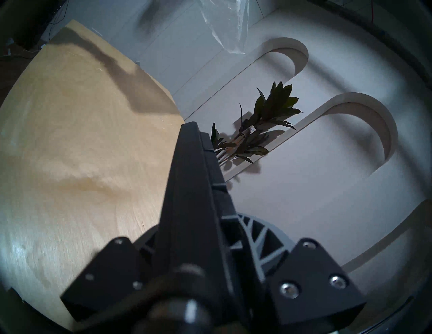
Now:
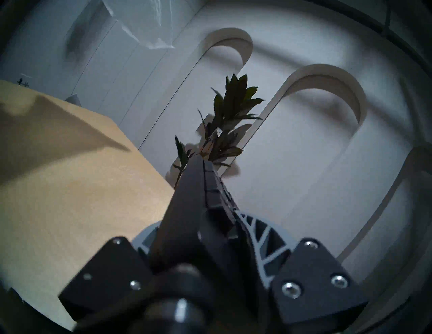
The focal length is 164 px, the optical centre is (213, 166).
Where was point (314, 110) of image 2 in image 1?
[347, 135]
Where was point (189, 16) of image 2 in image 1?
[257, 18]
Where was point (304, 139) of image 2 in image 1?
[329, 159]
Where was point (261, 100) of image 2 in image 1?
[299, 112]
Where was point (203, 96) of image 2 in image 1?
[248, 94]
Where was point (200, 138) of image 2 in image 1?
[234, 130]
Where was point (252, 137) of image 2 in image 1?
[282, 144]
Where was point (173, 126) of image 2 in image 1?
[214, 113]
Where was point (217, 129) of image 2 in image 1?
[252, 127]
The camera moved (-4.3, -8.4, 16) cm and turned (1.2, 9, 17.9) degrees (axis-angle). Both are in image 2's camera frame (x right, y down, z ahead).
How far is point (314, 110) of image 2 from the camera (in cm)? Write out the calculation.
In image 1: (347, 135)
Lens distortion: too large to triangulate
Depth by eye ≈ 152.6 cm
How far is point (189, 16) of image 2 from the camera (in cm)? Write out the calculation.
In image 1: (257, 18)
Lens distortion: too large to triangulate
Depth by eye ≈ 199.1 cm
